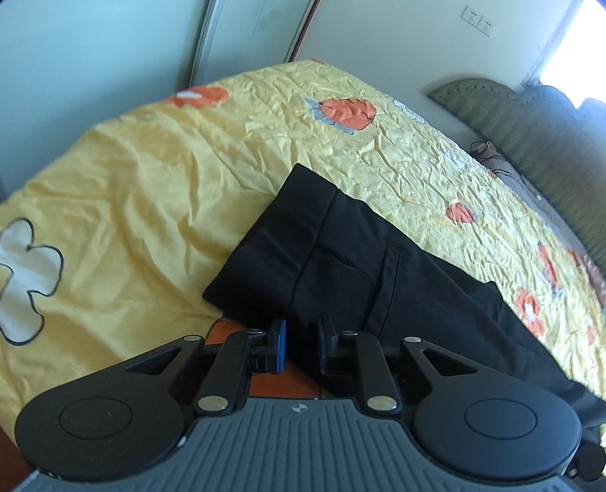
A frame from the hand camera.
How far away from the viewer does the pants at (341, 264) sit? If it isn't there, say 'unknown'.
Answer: 22.2 centimetres
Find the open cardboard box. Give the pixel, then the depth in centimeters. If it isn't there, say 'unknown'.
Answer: unknown
